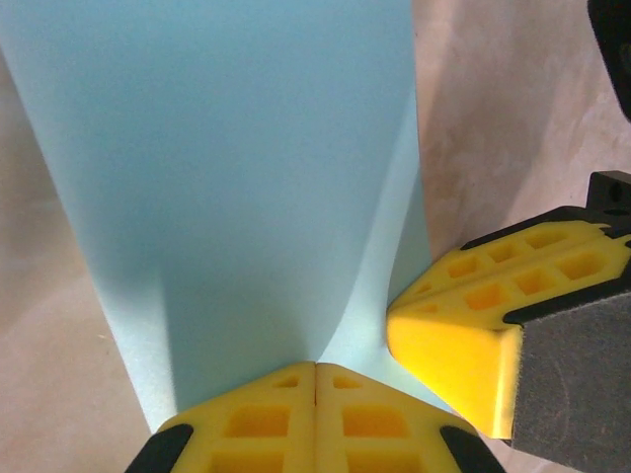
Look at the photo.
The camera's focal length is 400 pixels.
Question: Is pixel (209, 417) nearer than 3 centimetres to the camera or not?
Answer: Nope

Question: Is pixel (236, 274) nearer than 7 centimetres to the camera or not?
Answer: Nope

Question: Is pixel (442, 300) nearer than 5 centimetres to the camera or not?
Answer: Nope

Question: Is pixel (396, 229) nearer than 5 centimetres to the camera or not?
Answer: Nope

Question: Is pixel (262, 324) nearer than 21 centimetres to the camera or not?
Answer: Yep

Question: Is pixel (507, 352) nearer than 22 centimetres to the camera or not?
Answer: Yep

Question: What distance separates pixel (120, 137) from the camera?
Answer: 6.9 centimetres

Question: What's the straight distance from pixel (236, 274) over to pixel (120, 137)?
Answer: 3.5 centimetres

